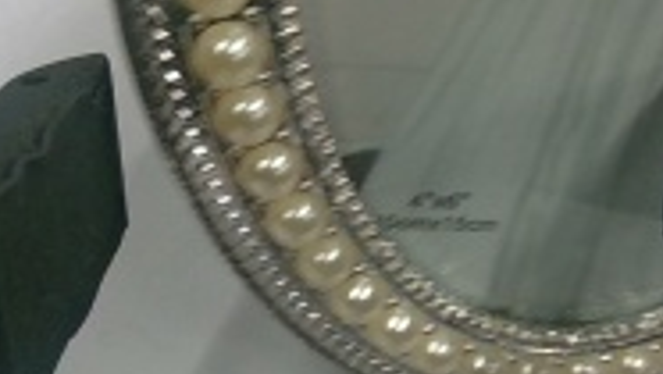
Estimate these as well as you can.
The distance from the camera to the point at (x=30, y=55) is 163 mm.
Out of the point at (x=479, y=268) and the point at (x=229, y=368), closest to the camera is the point at (x=479, y=268).
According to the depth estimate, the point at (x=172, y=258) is 140 mm from the camera.
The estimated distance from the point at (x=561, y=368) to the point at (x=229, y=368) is 54 mm.
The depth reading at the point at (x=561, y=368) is 107 mm.
